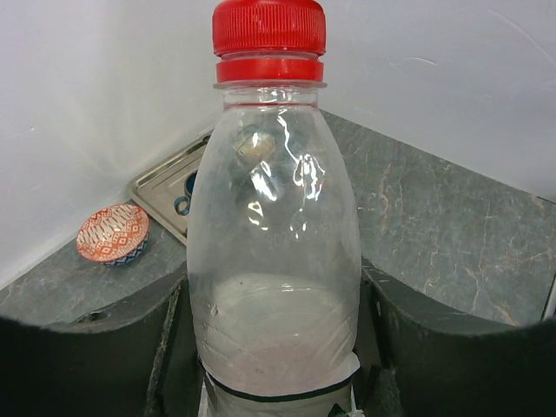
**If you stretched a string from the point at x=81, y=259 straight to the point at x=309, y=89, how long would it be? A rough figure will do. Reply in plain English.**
distance from the point at x=81, y=259 to the point at x=309, y=89 is roughly 624 millimetres

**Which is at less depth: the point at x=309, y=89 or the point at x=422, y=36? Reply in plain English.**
Between the point at x=309, y=89 and the point at x=422, y=36, the one more in the foreground is the point at x=309, y=89.

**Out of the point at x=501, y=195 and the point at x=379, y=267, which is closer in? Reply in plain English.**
When the point at x=501, y=195 and the point at x=379, y=267 are compared by distance to the camera, the closer is the point at x=379, y=267.

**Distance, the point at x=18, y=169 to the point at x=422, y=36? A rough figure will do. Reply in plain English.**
A string stretched from the point at x=18, y=169 to the point at x=422, y=36 would measure 749 millimetres.

